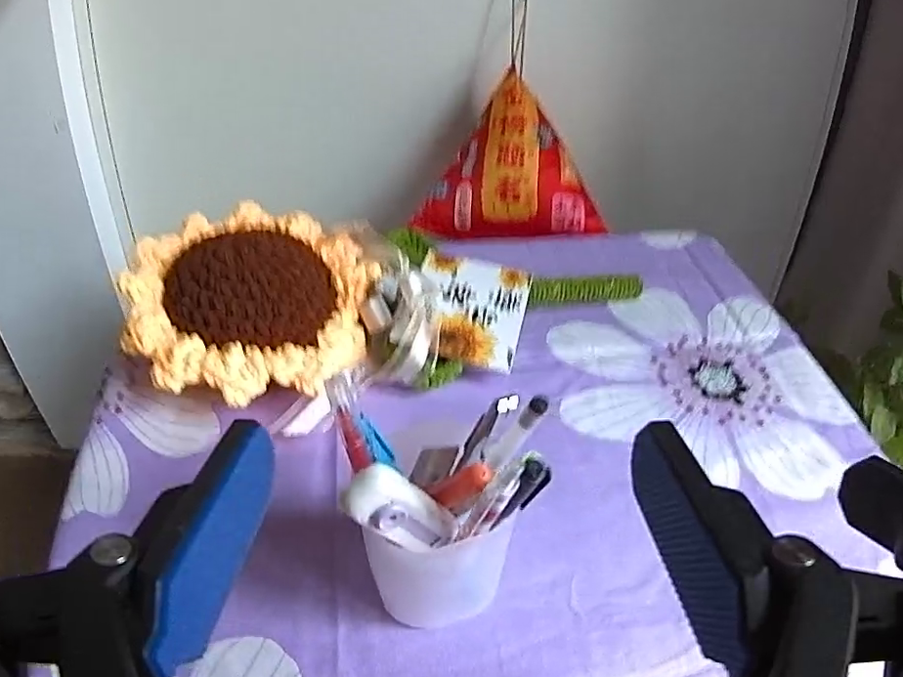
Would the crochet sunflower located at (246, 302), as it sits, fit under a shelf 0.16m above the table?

yes

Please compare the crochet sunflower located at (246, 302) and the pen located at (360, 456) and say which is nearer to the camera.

The pen.

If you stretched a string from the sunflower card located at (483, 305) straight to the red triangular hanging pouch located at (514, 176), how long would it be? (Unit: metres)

It's about 0.213m.

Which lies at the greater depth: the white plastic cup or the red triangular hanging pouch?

The farther one is the red triangular hanging pouch.

